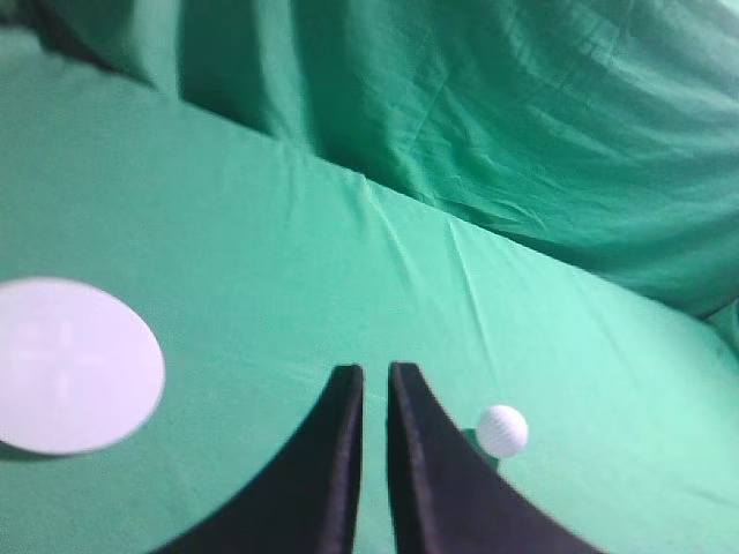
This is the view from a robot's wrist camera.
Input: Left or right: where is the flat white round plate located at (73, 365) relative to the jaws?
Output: Left for the flat white round plate located at (73, 365).
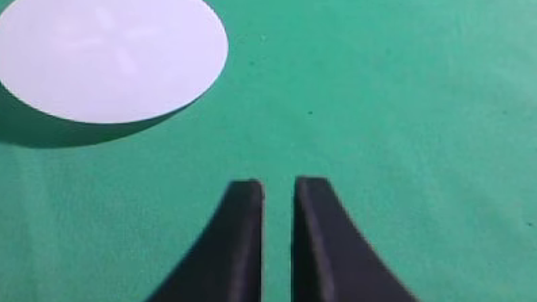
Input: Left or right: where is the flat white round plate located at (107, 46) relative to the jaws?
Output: Left for the flat white round plate located at (107, 46).
